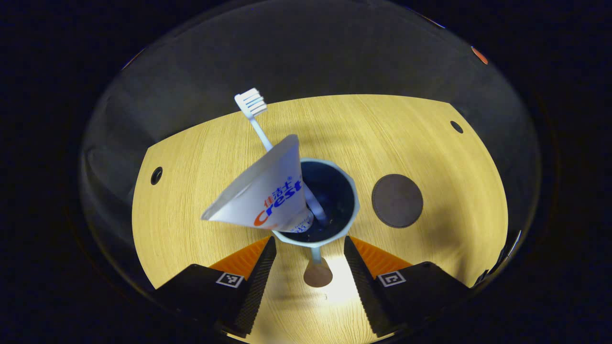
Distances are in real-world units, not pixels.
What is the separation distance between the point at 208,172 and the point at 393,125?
1.749 feet

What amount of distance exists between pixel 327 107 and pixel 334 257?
1.359ft

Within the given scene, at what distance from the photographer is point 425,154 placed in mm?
338

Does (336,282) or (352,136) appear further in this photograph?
(352,136)

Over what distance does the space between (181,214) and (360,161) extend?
0.47m

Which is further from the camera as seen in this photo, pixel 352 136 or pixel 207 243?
pixel 352 136

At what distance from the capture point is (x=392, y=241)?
24.2 cm

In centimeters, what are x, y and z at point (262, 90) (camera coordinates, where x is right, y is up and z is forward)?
(-10.8, 23.5, 31.4)

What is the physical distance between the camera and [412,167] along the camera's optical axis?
0.32 metres

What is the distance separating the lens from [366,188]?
29.9 centimetres

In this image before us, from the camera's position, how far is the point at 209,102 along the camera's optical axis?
0.971ft

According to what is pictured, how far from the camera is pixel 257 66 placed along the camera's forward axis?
0.23m

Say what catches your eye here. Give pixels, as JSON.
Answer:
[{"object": "handle", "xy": [317, 273]}, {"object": "pale blue cup", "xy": [355, 203]}]

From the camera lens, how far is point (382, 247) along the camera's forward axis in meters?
0.24

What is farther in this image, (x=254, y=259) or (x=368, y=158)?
(x=368, y=158)

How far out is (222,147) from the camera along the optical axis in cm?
35.4

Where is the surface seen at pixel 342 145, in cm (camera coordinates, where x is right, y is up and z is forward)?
(8.7, 7.5, 34.4)

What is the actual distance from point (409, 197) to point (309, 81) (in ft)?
1.27
